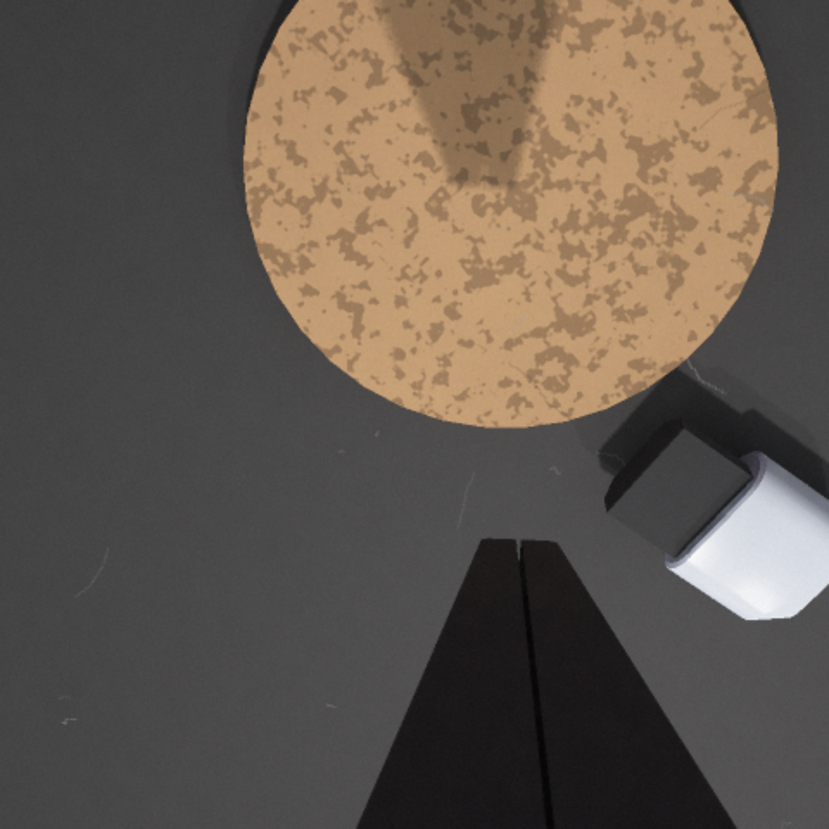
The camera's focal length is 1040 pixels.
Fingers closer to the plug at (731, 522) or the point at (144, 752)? plug at (731, 522)
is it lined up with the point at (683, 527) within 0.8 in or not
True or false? False.
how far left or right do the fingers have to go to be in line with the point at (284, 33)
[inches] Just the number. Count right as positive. -1.4
